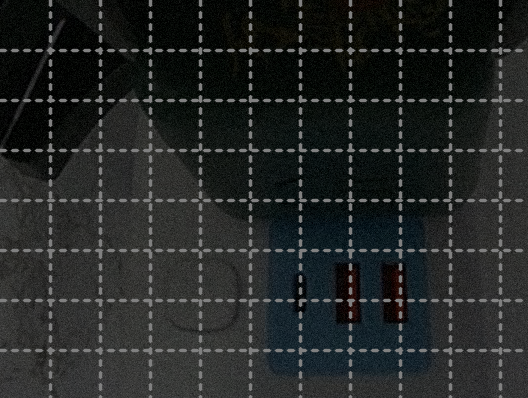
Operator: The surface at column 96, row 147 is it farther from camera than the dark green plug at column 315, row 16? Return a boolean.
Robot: true
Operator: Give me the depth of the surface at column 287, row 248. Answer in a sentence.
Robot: The depth is 16.2 centimeters.
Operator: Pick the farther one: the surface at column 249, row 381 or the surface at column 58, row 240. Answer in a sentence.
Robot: The surface at column 58, row 240 is further.
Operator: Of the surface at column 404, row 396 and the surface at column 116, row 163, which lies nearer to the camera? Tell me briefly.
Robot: The surface at column 404, row 396.
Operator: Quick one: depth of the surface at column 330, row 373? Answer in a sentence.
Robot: The depth is 15.4 centimeters.
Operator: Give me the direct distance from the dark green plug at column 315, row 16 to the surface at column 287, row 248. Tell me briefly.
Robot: About 6.0 centimeters.
